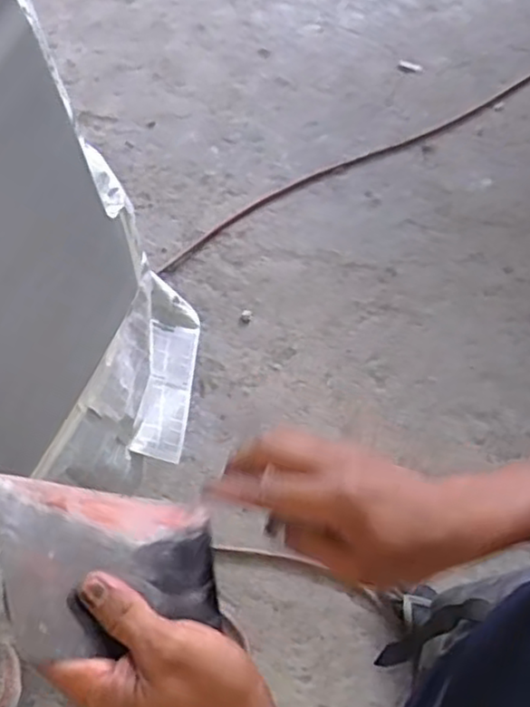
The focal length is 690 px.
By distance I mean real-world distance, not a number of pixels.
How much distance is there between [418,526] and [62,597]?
0.194 metres

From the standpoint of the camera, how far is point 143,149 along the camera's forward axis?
1.984 m

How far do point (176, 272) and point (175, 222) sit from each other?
168 millimetres

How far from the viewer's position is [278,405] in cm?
164.0

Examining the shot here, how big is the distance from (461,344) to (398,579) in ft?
4.770

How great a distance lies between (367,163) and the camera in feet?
6.882

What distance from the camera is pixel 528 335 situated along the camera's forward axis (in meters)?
1.810

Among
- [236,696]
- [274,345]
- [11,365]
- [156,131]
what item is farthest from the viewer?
[156,131]

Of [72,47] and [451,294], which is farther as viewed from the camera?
[72,47]

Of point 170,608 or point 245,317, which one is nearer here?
point 170,608

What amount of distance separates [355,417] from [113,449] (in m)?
0.683

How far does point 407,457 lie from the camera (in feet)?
5.359

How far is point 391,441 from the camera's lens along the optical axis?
1.641 m

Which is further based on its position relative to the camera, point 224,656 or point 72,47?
point 72,47

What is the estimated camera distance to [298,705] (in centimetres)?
135.0

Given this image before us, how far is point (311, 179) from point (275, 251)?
1.036 ft

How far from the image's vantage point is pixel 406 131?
2.201 metres

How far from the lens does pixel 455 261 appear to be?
1.891 metres

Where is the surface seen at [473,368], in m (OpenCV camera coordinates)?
(0.515, 0.039, 1.728)

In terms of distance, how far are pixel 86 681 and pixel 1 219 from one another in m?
0.638

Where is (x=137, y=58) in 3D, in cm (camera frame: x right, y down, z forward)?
(-40.6, -93.3, 220.1)

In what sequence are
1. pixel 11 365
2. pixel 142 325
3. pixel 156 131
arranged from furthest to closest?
1. pixel 156 131
2. pixel 142 325
3. pixel 11 365

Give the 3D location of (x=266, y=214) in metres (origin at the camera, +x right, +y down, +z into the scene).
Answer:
(0.004, -0.380, 1.904)
